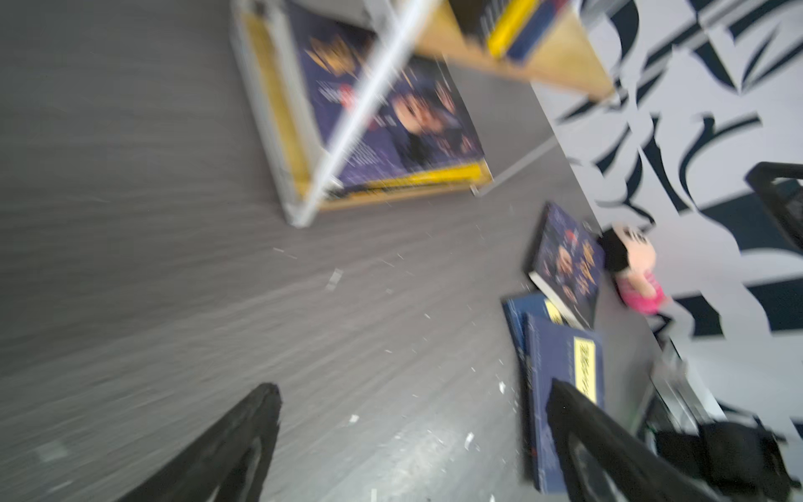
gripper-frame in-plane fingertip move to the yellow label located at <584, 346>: Right 25.8 cm, then down 22.8 cm
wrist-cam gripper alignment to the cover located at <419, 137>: Right 1.1 cm, then up 4.8 cm
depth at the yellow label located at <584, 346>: 41.5 cm
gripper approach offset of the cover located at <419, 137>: 23.8 cm
